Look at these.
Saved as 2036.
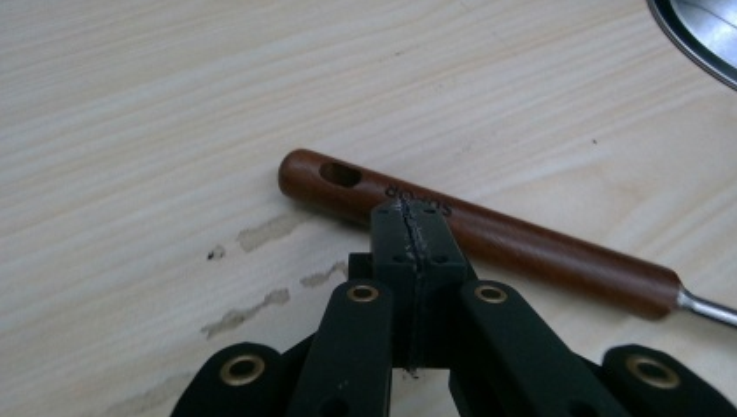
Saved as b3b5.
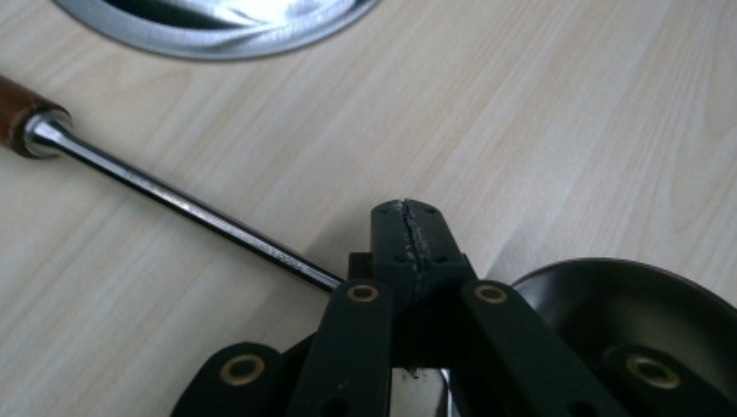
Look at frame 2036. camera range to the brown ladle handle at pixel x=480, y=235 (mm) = 119
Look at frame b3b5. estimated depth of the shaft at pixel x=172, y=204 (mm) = 115
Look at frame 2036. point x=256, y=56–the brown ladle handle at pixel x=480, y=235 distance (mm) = 131
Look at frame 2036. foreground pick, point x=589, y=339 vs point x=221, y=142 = point x=589, y=339
